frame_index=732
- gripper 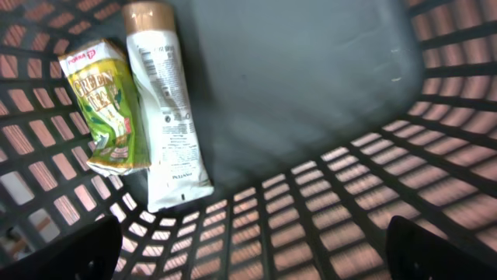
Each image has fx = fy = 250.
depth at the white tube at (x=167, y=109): 25 cm
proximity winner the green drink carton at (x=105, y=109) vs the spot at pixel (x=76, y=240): the spot at pixel (x=76, y=240)
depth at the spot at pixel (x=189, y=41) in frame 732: 28 cm
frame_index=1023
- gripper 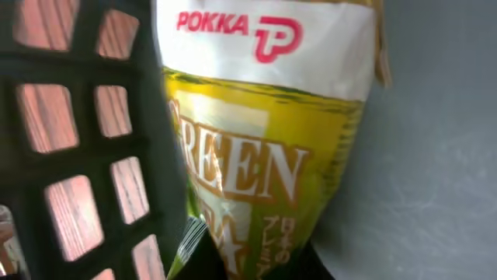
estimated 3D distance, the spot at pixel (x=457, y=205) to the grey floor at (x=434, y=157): 2 cm
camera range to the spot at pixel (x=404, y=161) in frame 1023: 11 cm
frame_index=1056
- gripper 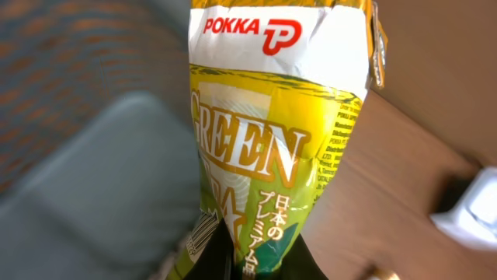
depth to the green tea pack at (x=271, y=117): 6 cm
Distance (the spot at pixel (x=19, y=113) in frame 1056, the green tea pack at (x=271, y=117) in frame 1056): 41 cm
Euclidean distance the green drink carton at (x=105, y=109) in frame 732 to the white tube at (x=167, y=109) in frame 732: 6 cm
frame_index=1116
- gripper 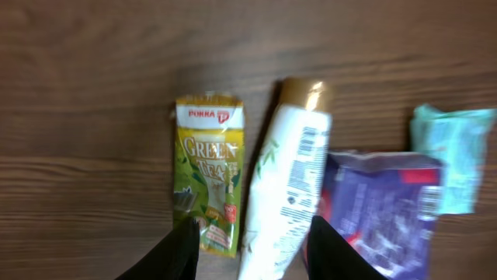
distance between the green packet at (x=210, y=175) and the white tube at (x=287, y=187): 7 cm
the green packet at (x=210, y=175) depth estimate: 20 cm
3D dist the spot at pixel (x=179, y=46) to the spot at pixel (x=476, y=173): 34 cm
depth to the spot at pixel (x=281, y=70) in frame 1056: 6 cm
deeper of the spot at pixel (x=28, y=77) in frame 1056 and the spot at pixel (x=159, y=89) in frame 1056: the spot at pixel (x=159, y=89) in frame 1056
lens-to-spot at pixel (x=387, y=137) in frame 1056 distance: 51 cm
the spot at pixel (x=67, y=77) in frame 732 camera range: 25 cm
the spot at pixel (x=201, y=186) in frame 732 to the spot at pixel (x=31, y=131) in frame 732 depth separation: 7 cm
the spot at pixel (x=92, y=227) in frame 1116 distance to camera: 24 cm
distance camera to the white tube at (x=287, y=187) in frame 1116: 23 cm
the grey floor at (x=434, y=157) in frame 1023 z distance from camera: 10 cm
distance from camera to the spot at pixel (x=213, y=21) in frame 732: 27 cm
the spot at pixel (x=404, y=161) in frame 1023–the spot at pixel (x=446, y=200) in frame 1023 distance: 2 cm
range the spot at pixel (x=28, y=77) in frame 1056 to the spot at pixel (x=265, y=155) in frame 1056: 38 cm
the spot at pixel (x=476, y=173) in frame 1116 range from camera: 27 cm
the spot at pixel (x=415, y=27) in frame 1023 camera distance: 10 cm
